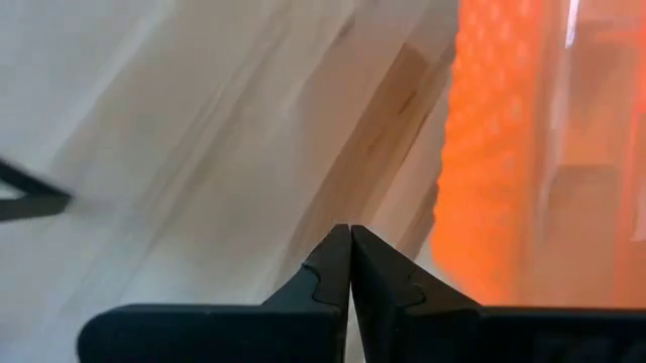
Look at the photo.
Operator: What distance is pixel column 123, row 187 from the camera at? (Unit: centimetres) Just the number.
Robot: 18.6
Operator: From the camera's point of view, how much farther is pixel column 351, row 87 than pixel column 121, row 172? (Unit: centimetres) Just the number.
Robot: 4.3
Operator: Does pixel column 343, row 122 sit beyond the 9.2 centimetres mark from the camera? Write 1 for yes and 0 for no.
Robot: 1
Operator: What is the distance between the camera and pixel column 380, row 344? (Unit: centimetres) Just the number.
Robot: 7.2
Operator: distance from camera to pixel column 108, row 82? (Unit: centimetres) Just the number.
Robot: 18.5
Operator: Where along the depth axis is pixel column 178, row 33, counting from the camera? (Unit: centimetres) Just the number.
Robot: 19.7
